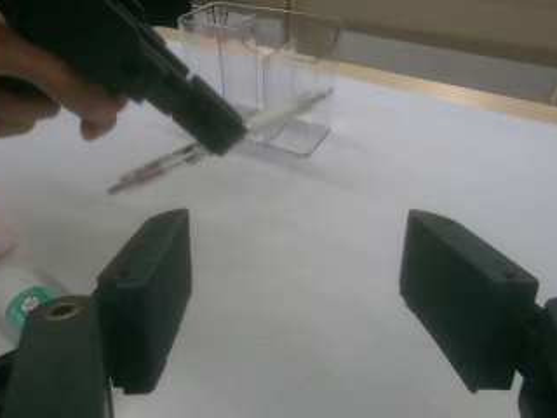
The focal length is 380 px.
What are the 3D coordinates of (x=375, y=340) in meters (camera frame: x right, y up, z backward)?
(0.053, -0.072, -0.210)

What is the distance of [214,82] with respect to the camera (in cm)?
33.3

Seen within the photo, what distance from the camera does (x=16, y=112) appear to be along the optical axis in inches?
6.75

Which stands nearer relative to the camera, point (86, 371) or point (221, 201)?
point (86, 371)

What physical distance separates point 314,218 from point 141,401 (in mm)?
162

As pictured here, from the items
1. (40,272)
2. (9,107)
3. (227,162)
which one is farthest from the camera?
(227,162)

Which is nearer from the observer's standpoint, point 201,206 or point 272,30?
point 201,206

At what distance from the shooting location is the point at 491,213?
0.947ft

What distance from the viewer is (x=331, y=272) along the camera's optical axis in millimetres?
245

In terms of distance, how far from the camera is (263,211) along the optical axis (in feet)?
0.942

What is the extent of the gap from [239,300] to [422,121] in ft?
0.910

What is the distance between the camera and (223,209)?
287 mm

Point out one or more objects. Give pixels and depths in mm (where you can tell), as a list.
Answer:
- pen [286,110]: 240 mm
- clear plastic divided organizer [268,74]
- green label [25,302]

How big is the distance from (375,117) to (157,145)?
0.727 feet

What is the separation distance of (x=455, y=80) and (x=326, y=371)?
2.228 meters

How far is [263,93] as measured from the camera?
0.316m

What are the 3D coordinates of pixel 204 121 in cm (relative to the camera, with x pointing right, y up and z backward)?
(-3.9, 4.6, -19.6)

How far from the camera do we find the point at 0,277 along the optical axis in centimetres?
20.4
